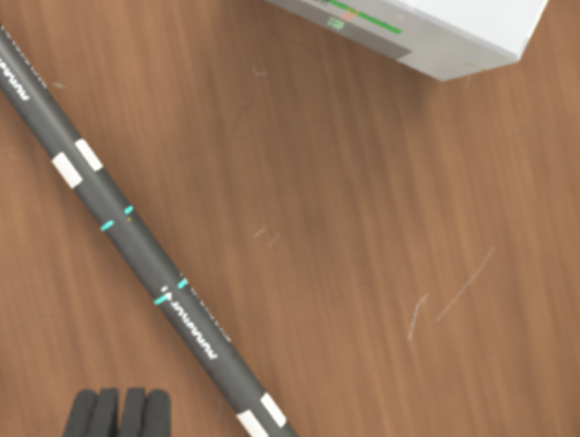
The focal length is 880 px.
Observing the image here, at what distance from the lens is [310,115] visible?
0.614 feet

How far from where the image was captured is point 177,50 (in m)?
0.18

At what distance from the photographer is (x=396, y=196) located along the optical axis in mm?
190

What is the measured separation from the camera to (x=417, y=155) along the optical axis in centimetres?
18.9

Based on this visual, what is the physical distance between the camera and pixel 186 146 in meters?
0.19

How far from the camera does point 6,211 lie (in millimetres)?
186

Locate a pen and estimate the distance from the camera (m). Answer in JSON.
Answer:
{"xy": [140, 249], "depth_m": 0.180}

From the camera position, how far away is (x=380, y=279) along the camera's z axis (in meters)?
0.19
